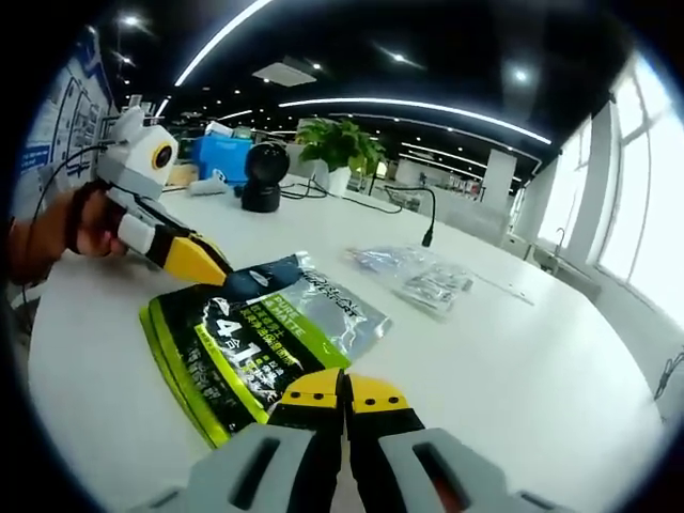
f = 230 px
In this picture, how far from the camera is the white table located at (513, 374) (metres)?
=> Looks like 0.148 m.
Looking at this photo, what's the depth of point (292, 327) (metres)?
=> 0.141 m or so.
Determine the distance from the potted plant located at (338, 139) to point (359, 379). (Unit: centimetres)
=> 81.1 cm
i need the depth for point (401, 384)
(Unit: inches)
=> 5.1 in.
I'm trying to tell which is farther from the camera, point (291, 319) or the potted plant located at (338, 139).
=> I'd go with the potted plant located at (338, 139).
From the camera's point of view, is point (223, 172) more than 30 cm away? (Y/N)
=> Y
